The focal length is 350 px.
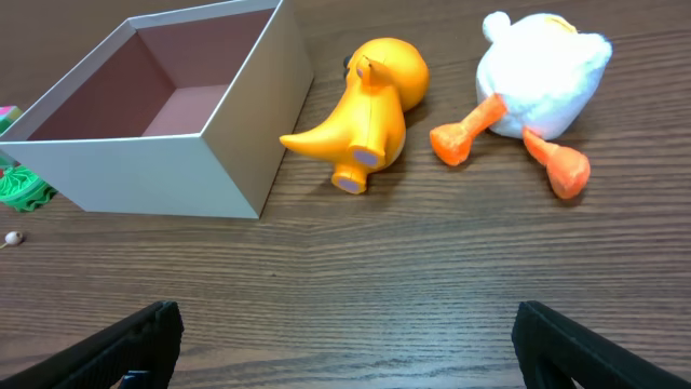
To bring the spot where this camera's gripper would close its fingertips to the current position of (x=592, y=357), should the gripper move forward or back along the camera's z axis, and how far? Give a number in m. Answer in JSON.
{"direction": "back", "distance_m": 0.030}

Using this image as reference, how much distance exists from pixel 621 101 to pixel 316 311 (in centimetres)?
28.4

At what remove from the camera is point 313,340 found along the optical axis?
20.8 centimetres

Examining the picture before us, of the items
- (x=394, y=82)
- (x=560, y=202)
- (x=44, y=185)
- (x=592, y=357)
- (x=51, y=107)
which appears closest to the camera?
(x=592, y=357)

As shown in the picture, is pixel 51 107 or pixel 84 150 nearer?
pixel 84 150

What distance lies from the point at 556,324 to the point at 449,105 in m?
0.262

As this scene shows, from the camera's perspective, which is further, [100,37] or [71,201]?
[100,37]

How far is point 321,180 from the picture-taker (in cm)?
28.6

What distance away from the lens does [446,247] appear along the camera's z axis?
0.227 m

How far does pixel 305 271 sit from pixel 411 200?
9.2 cm

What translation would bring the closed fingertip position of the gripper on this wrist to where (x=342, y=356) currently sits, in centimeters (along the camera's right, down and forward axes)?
(0.0, 5.8, 10.4)

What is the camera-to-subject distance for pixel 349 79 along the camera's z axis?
0.878 ft

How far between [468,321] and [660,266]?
112mm

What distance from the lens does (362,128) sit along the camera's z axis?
23.3cm

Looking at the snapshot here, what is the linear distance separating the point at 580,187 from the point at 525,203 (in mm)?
33

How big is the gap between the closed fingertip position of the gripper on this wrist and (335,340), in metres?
0.122

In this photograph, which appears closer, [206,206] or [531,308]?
[531,308]

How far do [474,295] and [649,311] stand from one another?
8.7 centimetres

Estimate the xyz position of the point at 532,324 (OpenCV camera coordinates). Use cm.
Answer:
(4.7, 3.2, 8.5)

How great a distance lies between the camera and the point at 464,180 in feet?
0.843

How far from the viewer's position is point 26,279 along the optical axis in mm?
284

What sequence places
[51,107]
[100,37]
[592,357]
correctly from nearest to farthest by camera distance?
1. [592,357]
2. [51,107]
3. [100,37]

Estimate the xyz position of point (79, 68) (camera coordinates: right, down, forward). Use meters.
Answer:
(-0.243, -0.115, 0.321)

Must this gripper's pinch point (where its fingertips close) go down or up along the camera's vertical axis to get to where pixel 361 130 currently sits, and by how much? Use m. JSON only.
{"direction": "up", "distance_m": 0.076}

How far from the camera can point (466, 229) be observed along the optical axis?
9.15 inches

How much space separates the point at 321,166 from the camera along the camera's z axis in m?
0.295

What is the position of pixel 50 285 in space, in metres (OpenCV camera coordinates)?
(-0.232, 0.074, 0.275)
